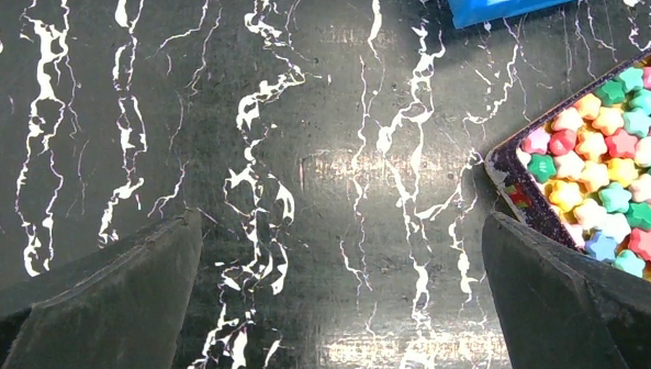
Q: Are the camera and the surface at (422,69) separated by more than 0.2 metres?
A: yes
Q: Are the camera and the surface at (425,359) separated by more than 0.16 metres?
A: yes
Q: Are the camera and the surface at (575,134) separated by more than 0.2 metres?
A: yes
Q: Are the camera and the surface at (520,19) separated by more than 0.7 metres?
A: no
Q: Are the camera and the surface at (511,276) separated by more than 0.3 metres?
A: no
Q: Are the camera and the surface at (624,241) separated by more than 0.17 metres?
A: yes
